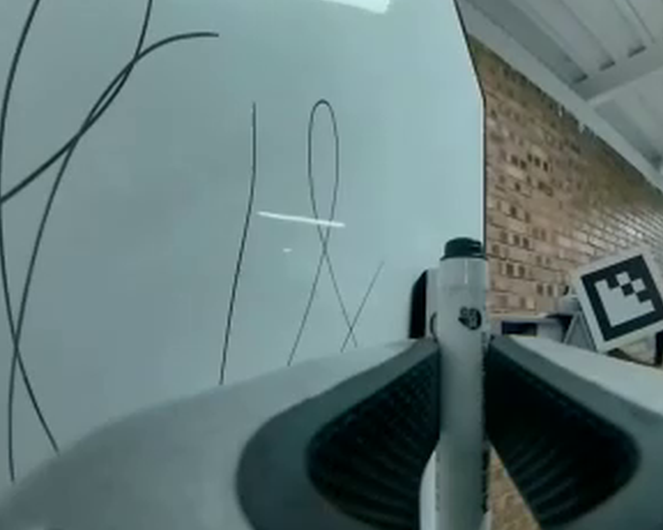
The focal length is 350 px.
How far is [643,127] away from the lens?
7.167 feet

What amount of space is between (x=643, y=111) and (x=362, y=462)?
3555 mm

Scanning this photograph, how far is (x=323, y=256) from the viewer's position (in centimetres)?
20.6

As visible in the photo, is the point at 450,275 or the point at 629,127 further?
the point at 629,127

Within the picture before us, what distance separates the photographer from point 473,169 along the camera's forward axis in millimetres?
607

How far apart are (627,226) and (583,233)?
0.776m

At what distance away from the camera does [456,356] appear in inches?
4.19

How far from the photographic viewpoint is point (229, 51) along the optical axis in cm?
13.7

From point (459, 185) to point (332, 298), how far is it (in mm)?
373

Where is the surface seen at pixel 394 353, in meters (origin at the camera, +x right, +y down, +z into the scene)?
(0.018, 0.027, 0.105)

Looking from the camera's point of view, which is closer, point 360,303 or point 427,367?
point 427,367

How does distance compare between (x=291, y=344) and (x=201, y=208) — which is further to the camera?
(x=291, y=344)

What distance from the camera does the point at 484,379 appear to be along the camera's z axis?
10.4 cm

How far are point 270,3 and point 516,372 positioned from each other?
19.0cm

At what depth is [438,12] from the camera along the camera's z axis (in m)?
0.410

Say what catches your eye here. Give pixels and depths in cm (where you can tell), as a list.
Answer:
- scribbles [8, 146]
- thin marker pen [459, 448]: 10.7 cm

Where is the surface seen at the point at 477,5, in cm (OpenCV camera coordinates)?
(81.4, -163.0, 165.7)

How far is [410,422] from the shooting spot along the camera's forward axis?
0.326 feet
